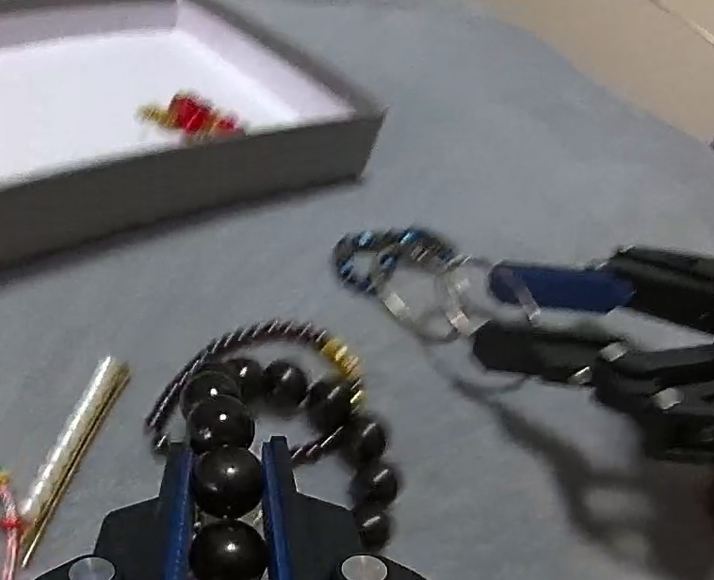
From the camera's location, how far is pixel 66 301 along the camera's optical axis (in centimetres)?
17.1

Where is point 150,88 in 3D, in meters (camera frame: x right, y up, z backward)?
(-0.109, 0.113, -0.290)

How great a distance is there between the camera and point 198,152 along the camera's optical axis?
200 millimetres

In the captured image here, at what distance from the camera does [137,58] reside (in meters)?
0.312

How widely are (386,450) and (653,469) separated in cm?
12.9

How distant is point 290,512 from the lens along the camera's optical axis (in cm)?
9.2

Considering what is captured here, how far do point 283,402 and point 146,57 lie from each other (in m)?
0.250

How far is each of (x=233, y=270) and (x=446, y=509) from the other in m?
0.114

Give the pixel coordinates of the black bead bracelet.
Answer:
(232, 489)

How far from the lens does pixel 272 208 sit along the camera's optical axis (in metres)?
0.250

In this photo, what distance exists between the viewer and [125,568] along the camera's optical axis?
0.075 metres

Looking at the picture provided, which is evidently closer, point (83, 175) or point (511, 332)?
point (83, 175)

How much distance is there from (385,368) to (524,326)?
5.1 centimetres

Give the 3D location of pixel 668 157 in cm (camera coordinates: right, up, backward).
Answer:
(37.9, 15.7, -61.2)

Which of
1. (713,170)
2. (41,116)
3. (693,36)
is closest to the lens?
(41,116)

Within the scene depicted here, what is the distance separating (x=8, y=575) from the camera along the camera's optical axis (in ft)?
0.342

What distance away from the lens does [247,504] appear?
0.341ft
